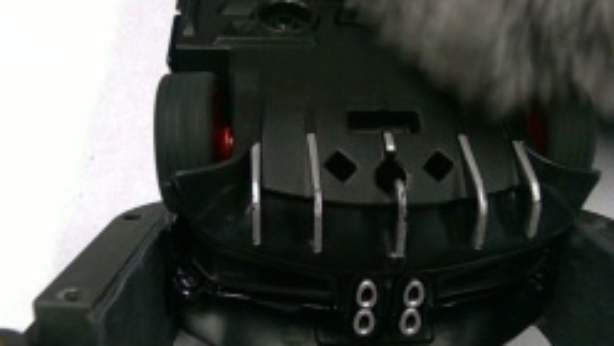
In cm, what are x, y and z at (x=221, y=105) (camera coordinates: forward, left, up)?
(8.0, 1.3, 1.0)

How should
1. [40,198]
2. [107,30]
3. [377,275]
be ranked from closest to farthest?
1. [377,275]
2. [40,198]
3. [107,30]

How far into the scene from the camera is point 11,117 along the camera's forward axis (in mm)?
125

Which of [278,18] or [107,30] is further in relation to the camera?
[107,30]

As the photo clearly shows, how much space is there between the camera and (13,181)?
11.8 centimetres

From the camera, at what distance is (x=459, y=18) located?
82 millimetres

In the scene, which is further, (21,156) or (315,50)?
(21,156)

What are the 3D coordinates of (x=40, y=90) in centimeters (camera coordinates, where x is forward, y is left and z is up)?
(12.9, 6.4, 2.0)

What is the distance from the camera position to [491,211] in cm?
7.0

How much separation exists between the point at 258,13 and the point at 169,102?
24 mm

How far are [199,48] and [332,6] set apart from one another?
0.93 inches

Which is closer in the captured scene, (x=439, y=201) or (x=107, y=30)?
(x=439, y=201)

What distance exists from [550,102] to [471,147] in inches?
0.53

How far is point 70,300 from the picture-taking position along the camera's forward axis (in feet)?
0.20

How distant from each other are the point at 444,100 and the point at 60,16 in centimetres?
11.0

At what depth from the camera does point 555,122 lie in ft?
0.25

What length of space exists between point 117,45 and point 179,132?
78mm

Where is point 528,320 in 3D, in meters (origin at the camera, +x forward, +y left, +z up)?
(0.080, -0.033, -0.022)

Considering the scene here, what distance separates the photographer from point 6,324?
0.10 m

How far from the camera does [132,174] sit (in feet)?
0.40

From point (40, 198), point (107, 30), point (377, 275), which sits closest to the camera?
point (377, 275)

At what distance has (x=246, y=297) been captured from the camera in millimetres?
74

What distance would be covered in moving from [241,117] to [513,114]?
3.8cm
